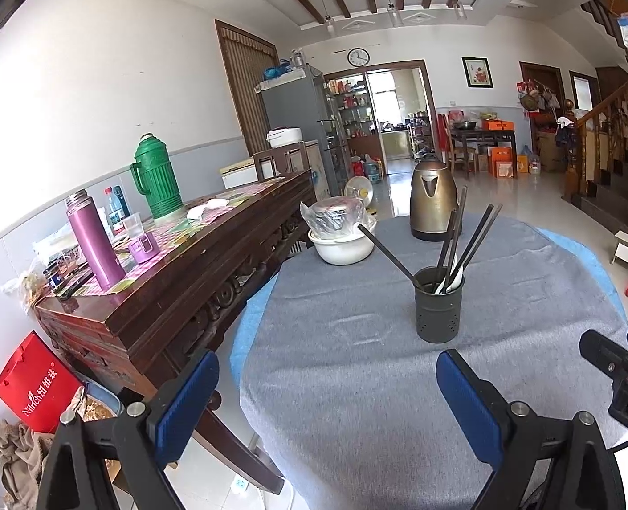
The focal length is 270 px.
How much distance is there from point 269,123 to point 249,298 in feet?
8.963

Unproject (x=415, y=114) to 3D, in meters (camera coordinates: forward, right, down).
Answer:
(3.849, 1.642, -2.352)

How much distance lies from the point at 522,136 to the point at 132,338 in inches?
197.33

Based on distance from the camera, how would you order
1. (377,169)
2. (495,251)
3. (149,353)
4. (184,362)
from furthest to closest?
(377,169) > (495,251) > (184,362) > (149,353)

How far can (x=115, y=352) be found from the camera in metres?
0.319

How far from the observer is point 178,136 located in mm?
1597

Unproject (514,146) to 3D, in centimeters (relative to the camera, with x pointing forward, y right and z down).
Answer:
(278.8, 272.8, -156.8)

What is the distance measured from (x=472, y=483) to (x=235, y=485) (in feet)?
2.735

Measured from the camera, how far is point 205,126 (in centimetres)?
188.4

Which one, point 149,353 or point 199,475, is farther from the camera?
point 199,475

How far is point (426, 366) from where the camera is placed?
32.5cm

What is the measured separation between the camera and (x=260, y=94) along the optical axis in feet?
8.722

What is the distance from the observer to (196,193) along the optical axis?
1780 millimetres

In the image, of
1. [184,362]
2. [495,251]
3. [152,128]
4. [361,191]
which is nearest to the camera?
[184,362]

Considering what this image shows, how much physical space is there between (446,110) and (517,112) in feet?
4.085

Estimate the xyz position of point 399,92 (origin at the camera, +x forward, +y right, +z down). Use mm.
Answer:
(3740, 1355, -2690)

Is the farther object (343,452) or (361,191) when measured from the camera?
(361,191)

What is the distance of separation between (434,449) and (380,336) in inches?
8.25

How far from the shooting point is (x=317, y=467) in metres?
0.241

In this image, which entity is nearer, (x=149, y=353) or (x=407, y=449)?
(x=407, y=449)

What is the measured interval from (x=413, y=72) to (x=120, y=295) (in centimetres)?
474.3

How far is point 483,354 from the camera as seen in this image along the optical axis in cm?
30.7

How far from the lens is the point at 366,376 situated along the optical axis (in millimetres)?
341
